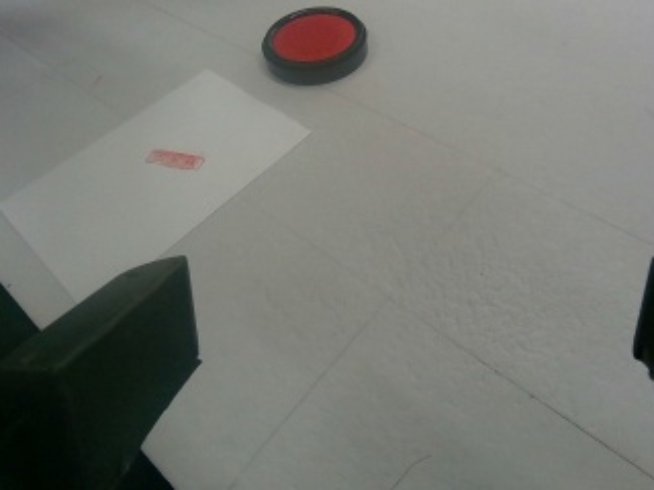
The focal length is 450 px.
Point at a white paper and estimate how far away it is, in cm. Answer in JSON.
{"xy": [101, 215], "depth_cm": 23.6}
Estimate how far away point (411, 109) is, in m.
0.26
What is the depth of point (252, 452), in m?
0.17
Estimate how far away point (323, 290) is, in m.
0.20
